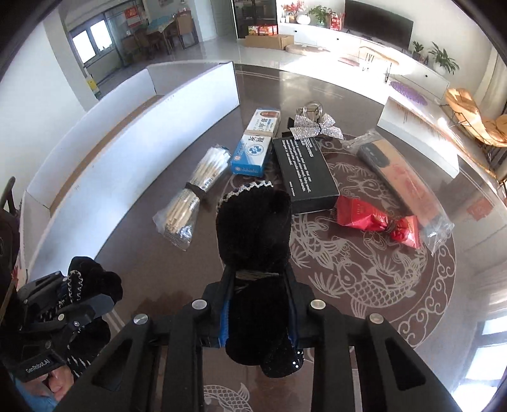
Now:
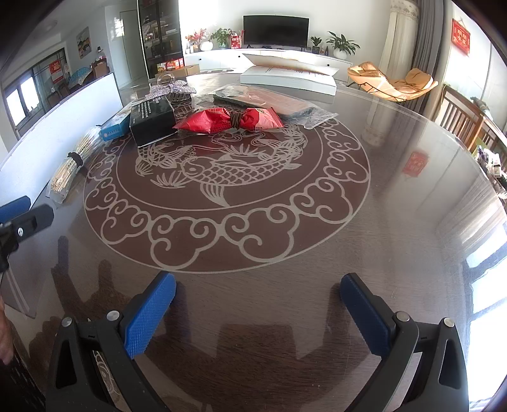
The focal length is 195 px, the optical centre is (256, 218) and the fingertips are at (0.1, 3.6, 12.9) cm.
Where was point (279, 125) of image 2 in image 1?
[417, 245]
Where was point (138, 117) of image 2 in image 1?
[295, 181]
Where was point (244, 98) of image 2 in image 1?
[391, 175]
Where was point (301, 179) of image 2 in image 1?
[410, 309]
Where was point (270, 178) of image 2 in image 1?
[395, 304]
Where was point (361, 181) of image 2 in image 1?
[440, 313]
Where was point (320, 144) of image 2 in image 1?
[432, 268]
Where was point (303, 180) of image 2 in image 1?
[411, 309]
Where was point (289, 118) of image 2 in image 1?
[423, 230]
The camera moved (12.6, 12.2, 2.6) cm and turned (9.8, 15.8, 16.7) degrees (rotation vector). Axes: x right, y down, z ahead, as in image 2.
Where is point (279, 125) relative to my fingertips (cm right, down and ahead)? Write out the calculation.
Same point in image 1: (417, 245)
Lens distortion: large, but it has little effect on this depth
Without the rotation = (417, 245) rotated by (-9.8, -15.8, -16.7) degrees = (349, 238)
Parallax in y = 238 - 125 = 113 px
Pixels from centre = 238 - 218 = 20 px
Depth = (focal length * move down - pixels from centre * move ahead) / parallax = (195 * 12.2 - 20 * 2.6) / 113 = (2379 - 52) / 113 = 2327 / 113 = 20.6 cm
Right of the camera ~ 2.6 cm
Down from the camera ~ -10.7 cm
From the fingertips = (right, down, depth) - fingertips = (2.6, -10.7, 20.6) - (0.1, 3.6, 12.9) = (2.5, -14.3, 7.7) cm
If I closed now, would that point be between the fingertips? no
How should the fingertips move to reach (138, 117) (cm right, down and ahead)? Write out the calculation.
Same point in image 1: (295, 181)
Lens distortion: too large to triangulate
Estimated depth ~ 18.9 cm
Right of the camera ~ -15.0 cm
Down from the camera ~ -12.7 cm
From the fingertips = (right, down, depth) - fingertips = (-15.0, -12.7, 18.9) - (0.1, 3.6, 12.9) = (-15.1, -16.3, 6.0) cm
If I closed now, would that point be between the fingertips? no
